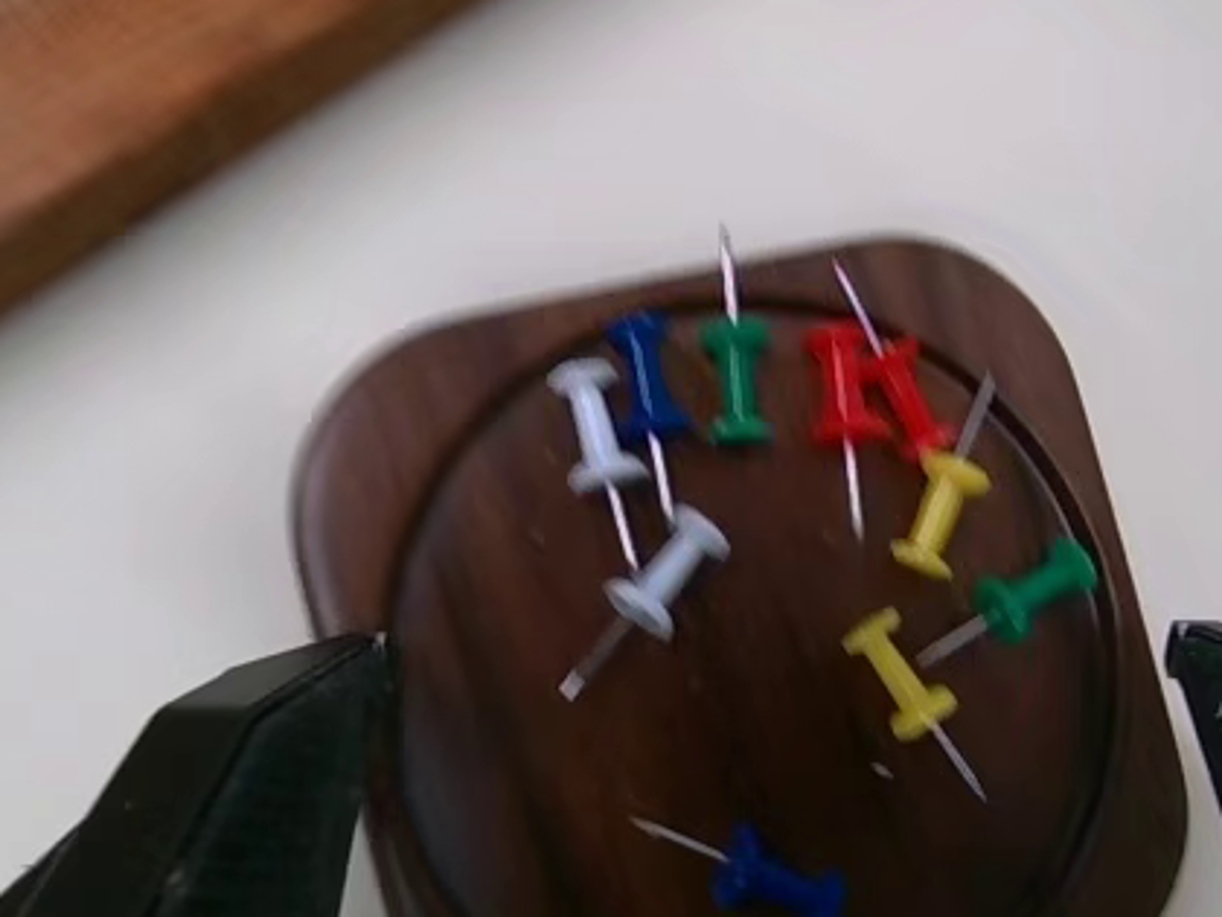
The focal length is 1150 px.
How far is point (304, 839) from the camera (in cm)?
8.2
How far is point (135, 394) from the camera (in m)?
0.129
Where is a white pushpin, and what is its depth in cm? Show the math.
Position in the image: (583, 379)
Opposite edges: (571, 363), (636, 565)
Size in pixels = sqrt((636 - 571)^2 + (565 - 363)^2) = 212 px
True size: about 2.4 cm
Depth = focal length * true size / size in pixels = 1150 * 2.4 / 212 = 13.0 cm
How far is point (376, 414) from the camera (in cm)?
12.4
